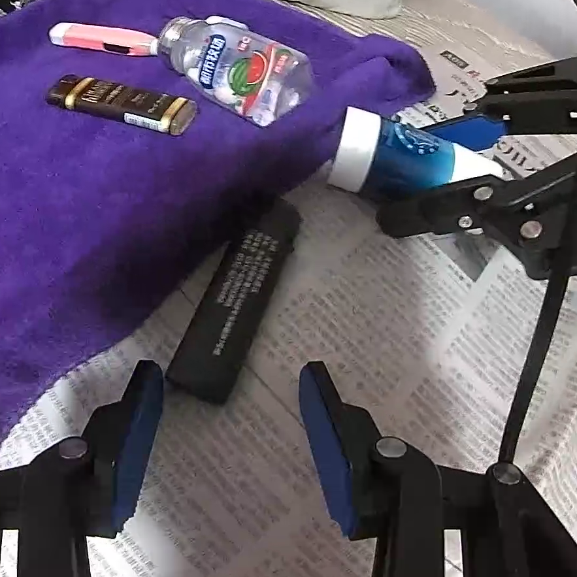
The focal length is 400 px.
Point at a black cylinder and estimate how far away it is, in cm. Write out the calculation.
Pixel: (237, 300)
Endpoints: (208, 286), (265, 311)
Span in pixels = sqrt((265 - 208)^2 + (311 - 286)^2) = 62 px
Physical span ≈ 2.0 cm
Distance = focal length * physical span / span in pixels = 400 * 2.0 / 62 = 12.9 cm
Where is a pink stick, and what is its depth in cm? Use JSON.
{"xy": [100, 39], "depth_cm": 20.9}
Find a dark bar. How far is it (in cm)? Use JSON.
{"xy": [123, 104], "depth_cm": 17.5}
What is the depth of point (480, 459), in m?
0.11
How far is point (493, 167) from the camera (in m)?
0.14
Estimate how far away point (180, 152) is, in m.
0.17
